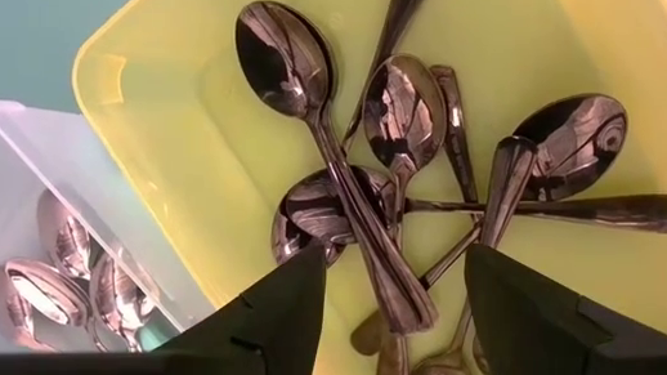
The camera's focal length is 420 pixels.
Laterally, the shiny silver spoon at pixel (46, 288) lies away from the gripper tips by 19.9 cm to the left.
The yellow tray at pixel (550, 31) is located 12.8 cm from the end effector's fingertips.
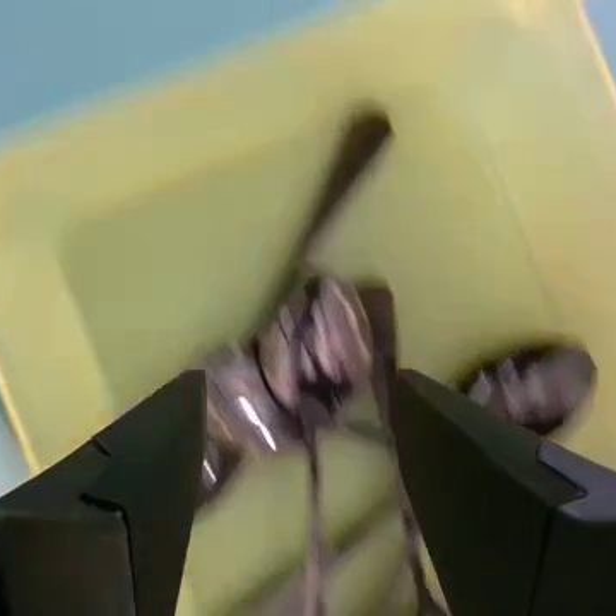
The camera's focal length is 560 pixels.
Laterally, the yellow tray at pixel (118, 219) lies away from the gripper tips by 6.3 cm to the left.
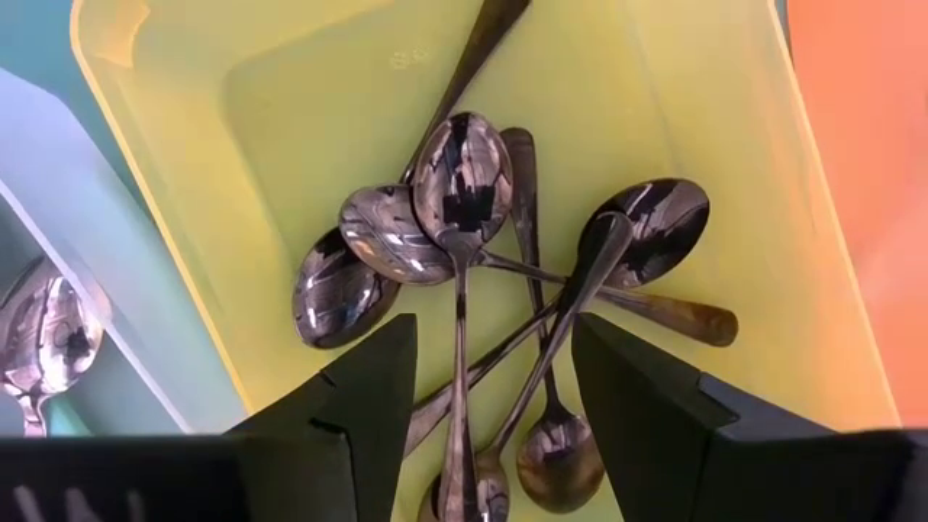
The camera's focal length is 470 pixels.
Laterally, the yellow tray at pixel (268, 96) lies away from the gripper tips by 8.7 cm to the left.
